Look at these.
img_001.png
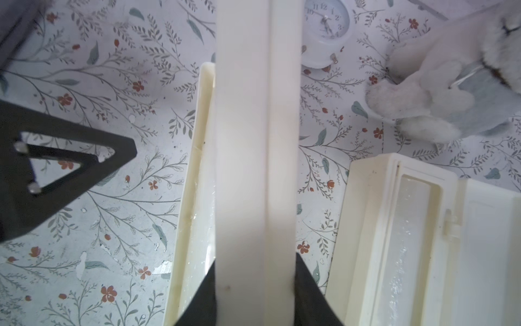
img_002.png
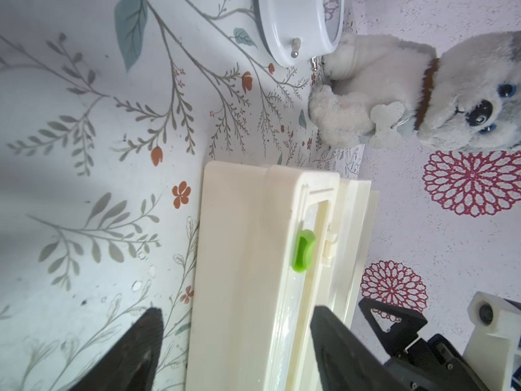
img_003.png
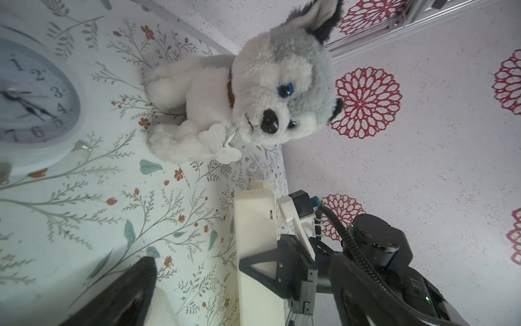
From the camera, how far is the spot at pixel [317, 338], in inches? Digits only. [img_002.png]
3.6

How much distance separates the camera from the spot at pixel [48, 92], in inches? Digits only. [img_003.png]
5.5

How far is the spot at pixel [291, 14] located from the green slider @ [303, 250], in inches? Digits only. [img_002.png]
6.3

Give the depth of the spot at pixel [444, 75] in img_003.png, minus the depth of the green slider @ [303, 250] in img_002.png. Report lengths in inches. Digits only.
14.0

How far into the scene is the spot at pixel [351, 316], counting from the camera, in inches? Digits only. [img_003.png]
3.1

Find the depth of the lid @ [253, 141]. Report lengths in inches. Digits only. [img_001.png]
2.6

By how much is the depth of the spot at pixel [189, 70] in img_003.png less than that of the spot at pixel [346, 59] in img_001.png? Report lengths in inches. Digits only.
2.2

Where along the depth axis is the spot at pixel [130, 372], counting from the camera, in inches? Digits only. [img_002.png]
2.5

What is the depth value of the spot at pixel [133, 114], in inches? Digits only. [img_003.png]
9.3

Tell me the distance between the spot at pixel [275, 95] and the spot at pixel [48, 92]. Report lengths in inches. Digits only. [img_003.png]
7.2

